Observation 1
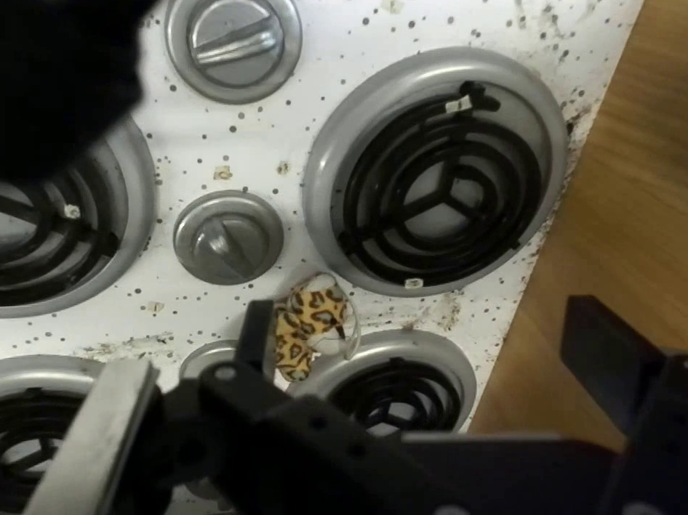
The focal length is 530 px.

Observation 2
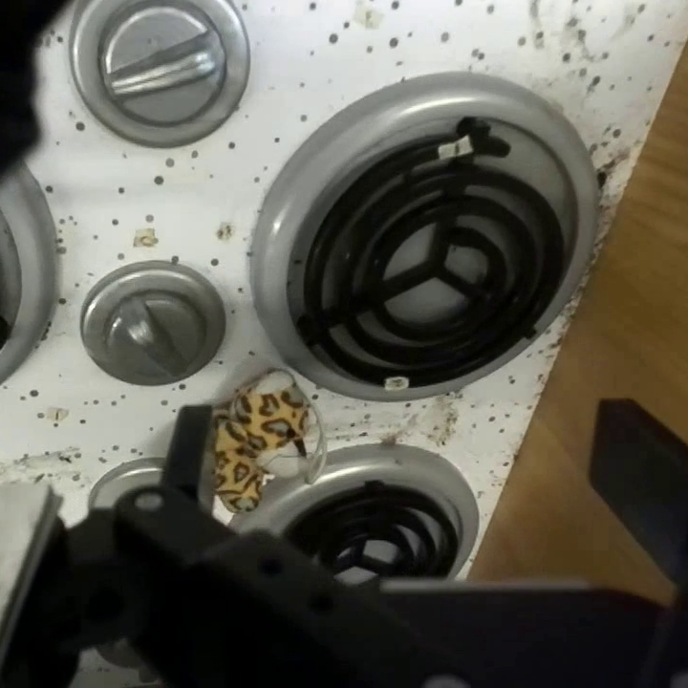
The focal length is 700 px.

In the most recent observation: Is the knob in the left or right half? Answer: left
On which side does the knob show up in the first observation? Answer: left
